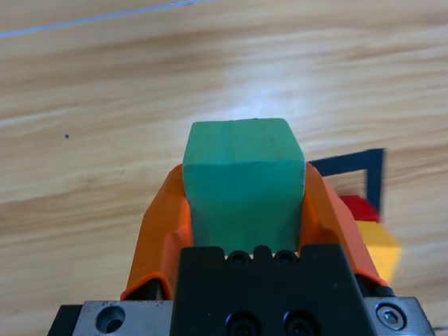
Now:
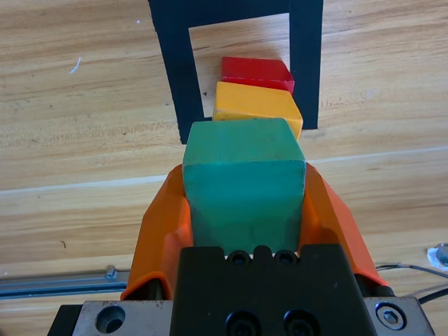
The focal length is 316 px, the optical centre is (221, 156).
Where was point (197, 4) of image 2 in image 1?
hidden
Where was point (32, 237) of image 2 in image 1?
hidden
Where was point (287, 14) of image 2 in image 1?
[364, 170]
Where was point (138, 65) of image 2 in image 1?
hidden
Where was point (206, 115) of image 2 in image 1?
hidden
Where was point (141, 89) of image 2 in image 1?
hidden
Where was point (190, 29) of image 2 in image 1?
hidden
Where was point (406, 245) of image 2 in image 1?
[447, 311]
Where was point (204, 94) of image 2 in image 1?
hidden
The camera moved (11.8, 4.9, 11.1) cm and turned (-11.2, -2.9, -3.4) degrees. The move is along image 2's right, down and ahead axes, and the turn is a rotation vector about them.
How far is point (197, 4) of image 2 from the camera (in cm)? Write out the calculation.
In image 1: hidden, so can't triangulate
Estimated depth ≈ 18.7 cm
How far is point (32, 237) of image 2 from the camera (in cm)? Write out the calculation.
In image 1: hidden, so can't triangulate
Estimated depth ≈ 29.9 cm
